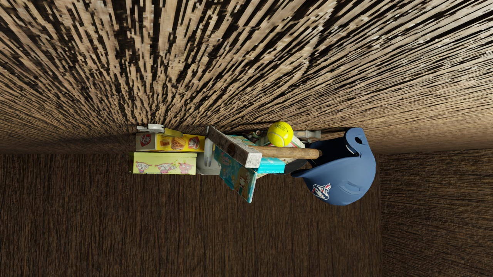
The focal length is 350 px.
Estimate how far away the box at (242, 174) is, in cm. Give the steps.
Edge pixels: (215, 147), (254, 189)
Actual size across the view ≈ 16.3 cm
Size in the image = sqrt((254 - 215)^2 + (189 - 147)^2) = 57 px
Distance from the camera = focal length * actual size / size in the image = 350 * 16.3 / 57 = 100.1 cm
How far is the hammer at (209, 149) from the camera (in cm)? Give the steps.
Edge pixels: (209, 126), (205, 166)
Actual size across the view ≈ 13.0 cm
Size in the image = sqrt((209 - 205)^2 + (166 - 126)^2) = 40 px
Distance from the camera = focal length * actual size / size in the image = 350 * 13.0 / 40 = 113.8 cm
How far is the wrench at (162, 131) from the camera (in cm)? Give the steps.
Edge pixels: (136, 127), (182, 133)
Actual size across the view ≈ 13.9 cm
Size in the image = sqrt((182 - 136)^2 + (133 - 127)^2) = 46 px
Distance from the camera = focal length * actual size / size in the image = 350 * 13.9 / 46 = 105.8 cm
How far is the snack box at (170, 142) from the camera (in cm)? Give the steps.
Edge pixels: (135, 141), (204, 143)
Actual size across the view ≈ 24.0 cm
Size in the image = sqrt((204 - 135)^2 + (143 - 141)^2) = 69 px
Distance from the camera = focal length * actual size / size in the image = 350 * 24.0 / 69 = 121.7 cm
